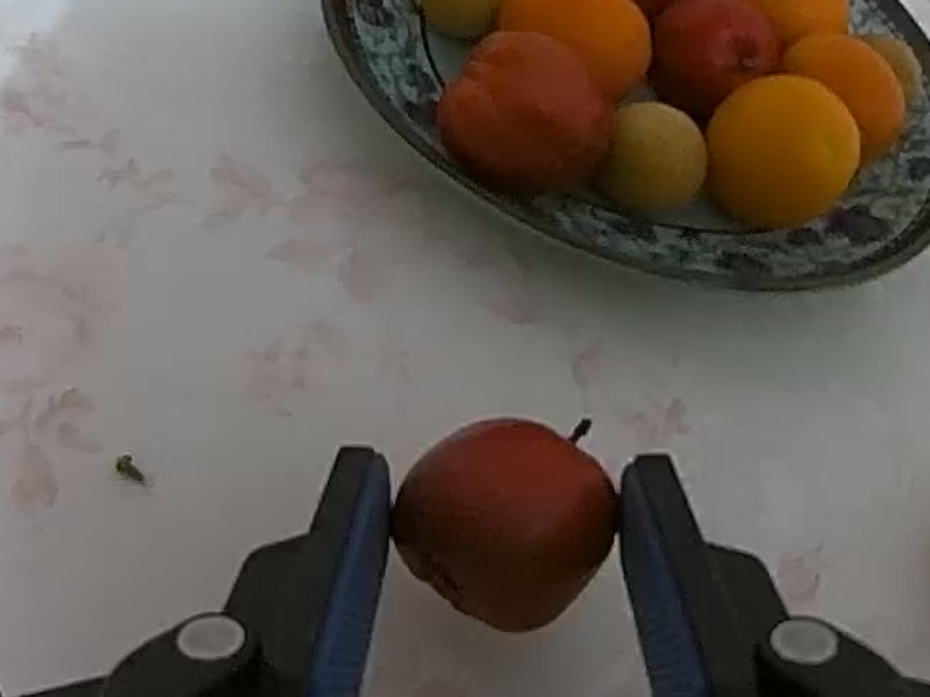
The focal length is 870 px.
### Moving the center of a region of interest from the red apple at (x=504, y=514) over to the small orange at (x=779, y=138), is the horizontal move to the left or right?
right

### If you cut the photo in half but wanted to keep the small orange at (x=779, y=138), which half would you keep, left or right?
right

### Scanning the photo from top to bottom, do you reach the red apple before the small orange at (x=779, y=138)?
no

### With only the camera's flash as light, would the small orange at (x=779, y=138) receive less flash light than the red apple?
yes

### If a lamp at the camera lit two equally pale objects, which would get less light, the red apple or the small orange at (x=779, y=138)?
the small orange

